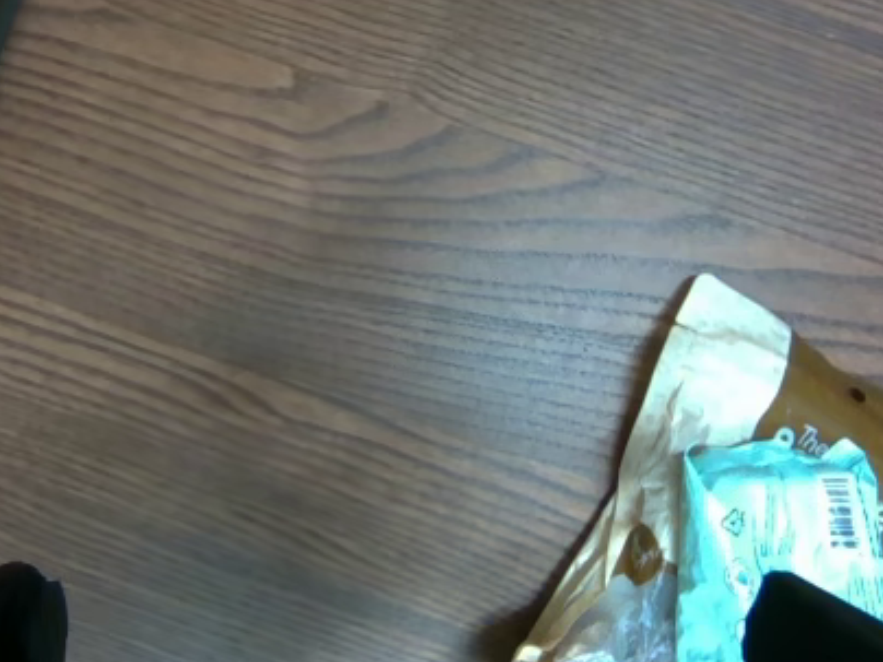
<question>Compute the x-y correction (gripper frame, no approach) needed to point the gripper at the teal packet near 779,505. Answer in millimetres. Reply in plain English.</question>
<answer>The alignment correction needed for the teal packet near 779,505 in the gripper frame is 131 mm right and 78 mm down.</answer>
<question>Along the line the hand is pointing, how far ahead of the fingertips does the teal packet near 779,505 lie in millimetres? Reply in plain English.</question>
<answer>The axial distance from the jaws to the teal packet near 779,505 is 121 mm.</answer>
